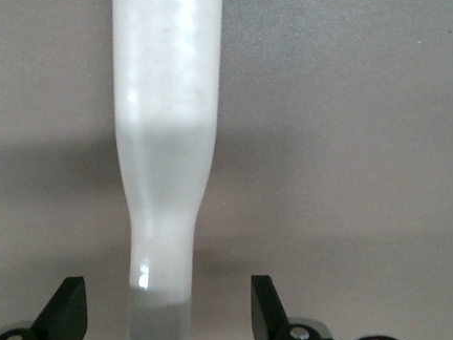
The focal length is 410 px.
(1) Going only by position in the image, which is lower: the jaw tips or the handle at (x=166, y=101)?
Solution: the jaw tips
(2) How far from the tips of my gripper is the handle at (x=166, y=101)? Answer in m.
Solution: 0.078
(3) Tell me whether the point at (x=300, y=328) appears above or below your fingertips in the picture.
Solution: below
